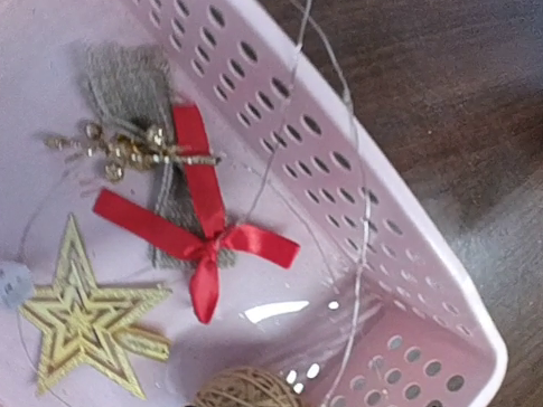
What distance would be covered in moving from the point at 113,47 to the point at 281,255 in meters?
0.12

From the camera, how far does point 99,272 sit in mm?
161

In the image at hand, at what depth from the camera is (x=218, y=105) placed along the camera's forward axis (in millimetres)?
166

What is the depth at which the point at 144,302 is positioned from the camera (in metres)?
0.17

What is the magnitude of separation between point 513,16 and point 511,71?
50 millimetres

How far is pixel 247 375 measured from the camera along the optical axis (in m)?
0.15

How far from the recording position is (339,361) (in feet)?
0.63

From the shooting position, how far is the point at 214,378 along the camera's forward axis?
6.23 inches

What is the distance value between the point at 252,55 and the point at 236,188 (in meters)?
0.08

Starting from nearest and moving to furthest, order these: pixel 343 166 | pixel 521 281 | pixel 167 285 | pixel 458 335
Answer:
1. pixel 343 166
2. pixel 458 335
3. pixel 167 285
4. pixel 521 281

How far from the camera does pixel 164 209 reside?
166mm

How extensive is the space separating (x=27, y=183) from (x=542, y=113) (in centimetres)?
33.6

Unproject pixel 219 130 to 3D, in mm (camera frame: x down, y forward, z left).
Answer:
(-34, 173, 24)

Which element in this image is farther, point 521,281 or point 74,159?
point 521,281

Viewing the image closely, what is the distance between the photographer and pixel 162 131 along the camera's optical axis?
15.5cm

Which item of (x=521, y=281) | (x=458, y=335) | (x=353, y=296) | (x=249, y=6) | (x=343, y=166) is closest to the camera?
(x=249, y=6)

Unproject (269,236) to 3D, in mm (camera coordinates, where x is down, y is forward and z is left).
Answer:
(15, 168, 1)

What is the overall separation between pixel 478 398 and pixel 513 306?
147 mm

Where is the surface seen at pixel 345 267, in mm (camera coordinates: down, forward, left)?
(33, 191, -38)

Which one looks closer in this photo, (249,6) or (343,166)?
(249,6)

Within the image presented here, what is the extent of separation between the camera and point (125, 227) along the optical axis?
0.16m

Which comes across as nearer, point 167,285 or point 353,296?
point 167,285

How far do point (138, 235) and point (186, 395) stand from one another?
0.09 metres
